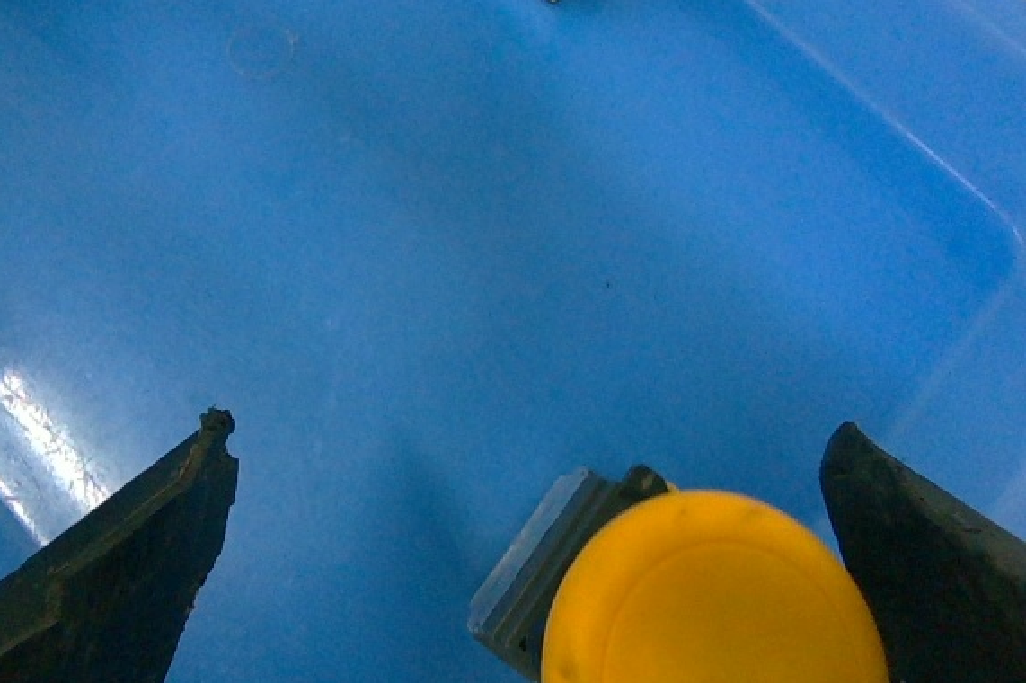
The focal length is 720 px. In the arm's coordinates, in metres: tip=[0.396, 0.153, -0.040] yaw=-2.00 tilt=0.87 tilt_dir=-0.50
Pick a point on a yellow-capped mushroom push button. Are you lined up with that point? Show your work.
Yellow-capped mushroom push button: at (714, 597)
Going straight down, the gripper lands at: (486, 478)
Offset right in the picture ≈ 0.016 m
Offset up in the picture ≈ -0.017 m
Picture right, in the arm's axes = (cos(yaw), sin(yaw)) = (cos(-2.00), sin(-2.00)) = (-0.416, -0.909)
Picture up, in the arm's axes = (-sin(yaw), cos(yaw)) = (0.909, -0.416)
Move = offset right × picture right + offset up × picture up = 0.016 × (-0.416, -0.909) + (-0.017) × (0.909, -0.416) = (-0.022, -0.007) m
New position = tip + move = (0.396, 0.153) + (-0.022, -0.007) = (0.374, 0.146) m
Distance to move = √((-0.022)² + (-0.007)²) = 0.023 m
Lined up (within 0.02 m)? 0.023 ≥ 0.02, so no
